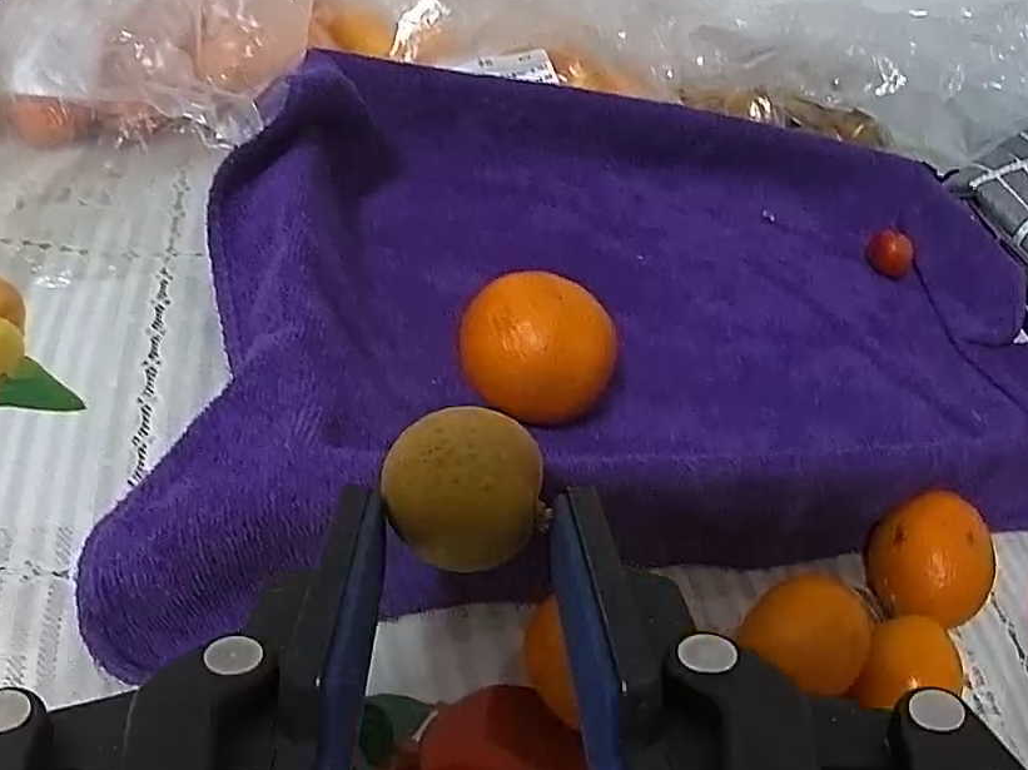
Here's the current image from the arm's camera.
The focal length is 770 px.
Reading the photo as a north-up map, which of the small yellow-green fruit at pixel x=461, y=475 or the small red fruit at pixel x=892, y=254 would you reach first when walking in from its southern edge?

The small yellow-green fruit

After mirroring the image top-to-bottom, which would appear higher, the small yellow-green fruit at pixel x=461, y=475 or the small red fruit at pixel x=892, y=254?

The small yellow-green fruit

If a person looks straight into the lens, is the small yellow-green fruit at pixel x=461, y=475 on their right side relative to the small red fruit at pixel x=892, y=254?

Yes

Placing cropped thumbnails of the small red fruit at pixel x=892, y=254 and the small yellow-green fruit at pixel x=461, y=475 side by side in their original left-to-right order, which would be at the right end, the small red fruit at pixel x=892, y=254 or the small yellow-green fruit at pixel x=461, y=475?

The small red fruit

